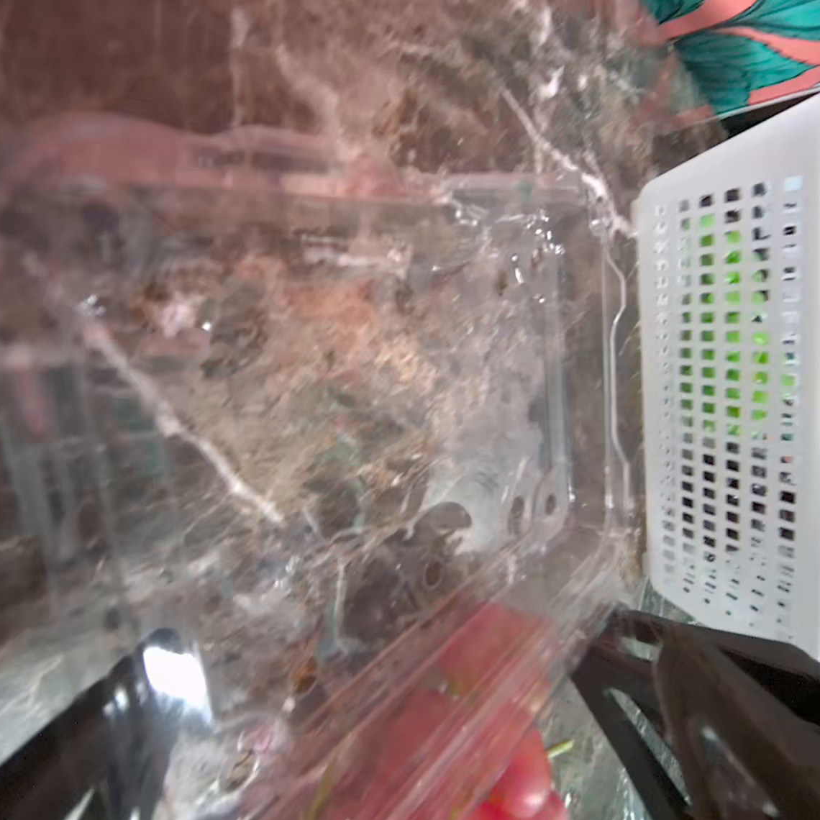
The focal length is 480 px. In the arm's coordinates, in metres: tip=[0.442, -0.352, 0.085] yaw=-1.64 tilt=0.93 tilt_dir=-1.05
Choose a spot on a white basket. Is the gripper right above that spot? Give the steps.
White basket: pixel (747, 224)
Where the gripper would land: (255, 570)
Offset right in the picture ≈ 0.246 m
Offset up in the picture ≈ 0.126 m
Picture right, in the arm's axes = (cos(yaw), sin(yaw)) = (cos(-1.64), sin(-1.64)) = (-0.069, -0.998)
Picture up, in the arm's axes = (-sin(yaw), cos(yaw)) = (0.998, -0.069)
Move = offset right × picture right + offset up × picture up = 0.246 × (-0.069, -0.998) + 0.126 × (0.998, -0.069) = (0.109, -0.254) m
Target = tip + move = (0.442, -0.352) + (0.109, -0.254) = (0.551, -0.606) m
Length of the move = √(0.109² + (-0.254)²) = 0.276 m
Lined up (within 0.02 m)? 0.276 ≥ 0.02, so no
